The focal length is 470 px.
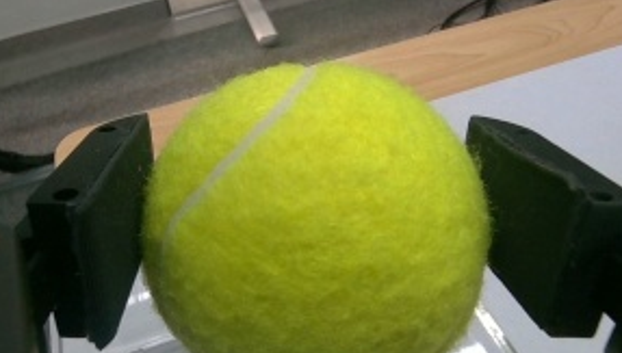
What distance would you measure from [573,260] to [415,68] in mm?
364

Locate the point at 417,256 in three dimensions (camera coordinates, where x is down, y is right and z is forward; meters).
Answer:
(0.014, 0.018, 0.080)

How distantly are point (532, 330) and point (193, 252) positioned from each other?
0.223 m

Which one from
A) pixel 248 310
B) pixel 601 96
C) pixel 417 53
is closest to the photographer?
pixel 248 310

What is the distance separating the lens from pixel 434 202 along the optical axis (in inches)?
3.28

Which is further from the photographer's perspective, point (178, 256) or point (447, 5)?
point (447, 5)

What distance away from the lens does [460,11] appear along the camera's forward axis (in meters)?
1.638

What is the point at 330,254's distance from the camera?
77mm

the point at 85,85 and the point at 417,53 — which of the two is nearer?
the point at 417,53

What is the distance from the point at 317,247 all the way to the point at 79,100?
1511 millimetres

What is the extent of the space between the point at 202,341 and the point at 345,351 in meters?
0.027

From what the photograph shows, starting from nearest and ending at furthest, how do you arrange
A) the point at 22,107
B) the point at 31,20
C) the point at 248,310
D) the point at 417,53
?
the point at 248,310, the point at 417,53, the point at 22,107, the point at 31,20

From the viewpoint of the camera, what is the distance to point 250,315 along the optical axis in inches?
3.12

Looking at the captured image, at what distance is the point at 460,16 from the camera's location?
1632 mm

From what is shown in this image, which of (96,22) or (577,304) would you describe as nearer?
(577,304)

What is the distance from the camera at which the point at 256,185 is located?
7.8 cm

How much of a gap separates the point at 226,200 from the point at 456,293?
0.044 m

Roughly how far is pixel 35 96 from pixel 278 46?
2.557 ft

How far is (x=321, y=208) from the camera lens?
0.253 feet

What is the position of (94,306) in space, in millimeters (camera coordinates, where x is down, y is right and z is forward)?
(22, -37, 78)

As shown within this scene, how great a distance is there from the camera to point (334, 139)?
0.080m

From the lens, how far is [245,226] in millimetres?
78

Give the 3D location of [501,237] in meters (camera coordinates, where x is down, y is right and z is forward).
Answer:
(0.013, 0.040, 0.101)
